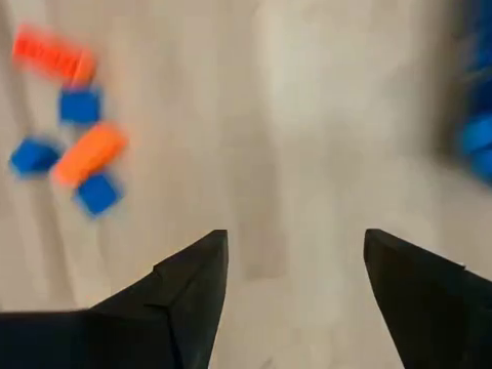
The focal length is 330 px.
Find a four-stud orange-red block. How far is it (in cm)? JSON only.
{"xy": [44, 51], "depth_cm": 30.0}
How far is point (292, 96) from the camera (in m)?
0.303
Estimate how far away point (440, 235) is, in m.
0.310
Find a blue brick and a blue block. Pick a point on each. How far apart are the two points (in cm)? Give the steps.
Blue brick: pixel (35, 157), depth ≈ 30.0 cm
Blue block: pixel (98, 195), depth ≈ 31.1 cm
Difference across the image ≈ 6.4 cm
Depth difference = 31.1 - 30.0 = 1.1 cm
Distance = √(difference across the image² + depth difference²) = √(6.4² + 1.1²) = 6.5 cm
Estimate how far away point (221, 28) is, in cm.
29.9
